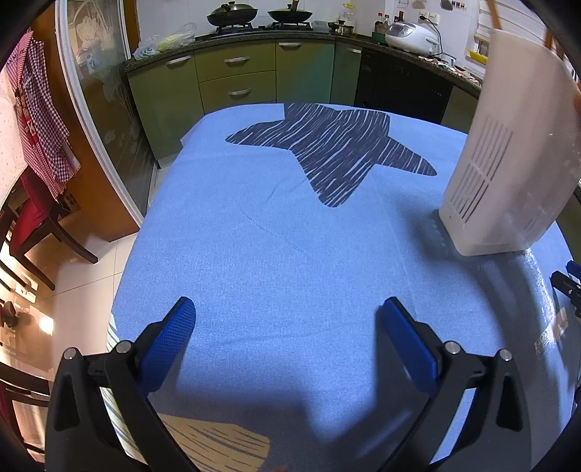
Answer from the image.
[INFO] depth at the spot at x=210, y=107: 115.1 cm
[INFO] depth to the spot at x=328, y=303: 11.8 cm
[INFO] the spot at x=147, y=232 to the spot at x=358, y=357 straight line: 16.4 cm
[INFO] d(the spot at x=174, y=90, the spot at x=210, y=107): 26.7 cm
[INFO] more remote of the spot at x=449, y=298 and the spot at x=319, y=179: the spot at x=319, y=179
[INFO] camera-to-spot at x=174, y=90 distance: 95.7 cm
